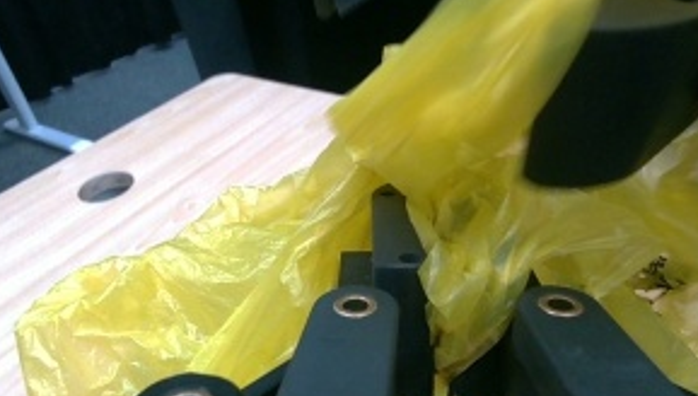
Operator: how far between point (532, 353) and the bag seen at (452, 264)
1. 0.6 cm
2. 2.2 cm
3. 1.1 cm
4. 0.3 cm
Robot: 2
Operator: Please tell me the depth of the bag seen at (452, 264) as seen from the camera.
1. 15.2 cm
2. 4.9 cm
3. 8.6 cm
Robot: 3
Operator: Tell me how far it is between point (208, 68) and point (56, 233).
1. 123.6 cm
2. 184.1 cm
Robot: 1
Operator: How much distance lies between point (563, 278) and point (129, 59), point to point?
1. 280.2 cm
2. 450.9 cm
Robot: 1
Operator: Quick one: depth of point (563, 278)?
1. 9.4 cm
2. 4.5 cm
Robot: 1
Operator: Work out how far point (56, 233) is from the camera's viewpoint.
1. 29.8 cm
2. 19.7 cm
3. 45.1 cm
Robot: 3
